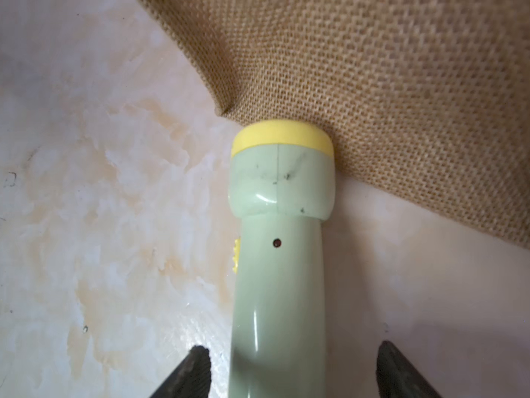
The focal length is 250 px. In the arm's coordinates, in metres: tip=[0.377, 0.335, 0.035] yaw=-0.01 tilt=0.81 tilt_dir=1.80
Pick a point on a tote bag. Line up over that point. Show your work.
Tote bag: pixel (428, 98)
Spot straight below the gripper: (294, 359)
Gap right in the picture ≈ 0.052 m
Gap up in the picture ≈ 0.079 m
Picture right, in the arm's axes = (cos(yaw), sin(yaw)) = (cos(-0.01), sin(-0.01)) = (1.000, -0.010)
Picture up, in the arm's axes = (-sin(yaw), cos(yaw)) = (0.010, 1.000)
Move = gap right * picture right + gap up * picture up = 0.052 * (1.000, -0.010) + 0.079 * (0.010, 1.000) = (0.053, 0.078) m
Target = tip + move = (0.377, 0.335) + (0.053, 0.078) = (0.430, 0.413) m
Length of the move = sqrt(0.053^2 + 0.078^2) = 0.094 m
Lined up before moving (within 0.02 m)? 0.094 >= 0.02, so no
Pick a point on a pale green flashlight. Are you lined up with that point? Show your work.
Pale green flashlight: pixel (276, 272)
Spot straight below the gripper: (294, 359)
Gap right in the picture ≈ -0.003 m
Gap up in the picture ≈ 0.028 m
Picture right, in the arm's axes = (cos(yaw), sin(yaw)) = (cos(-0.01), sin(-0.01)) = (1.000, -0.010)
Picture up, in the arm's axes = (-sin(yaw), cos(yaw)) = (0.010, 1.000)
Move = gap right * picture right + gap up * picture up = -0.003 * (1.000, -0.010) + 0.028 * (0.010, 1.000) = (-0.003, 0.028) m
Target = tip + move = (0.377, 0.335) + (-0.003, 0.028) = (0.374, 0.363) m
Length of the move = sqrt((-0.003)^2 + 0.028^2) = 0.028 m
Lined up (within 0.02 m)? 0.028 >= 0.02, so no
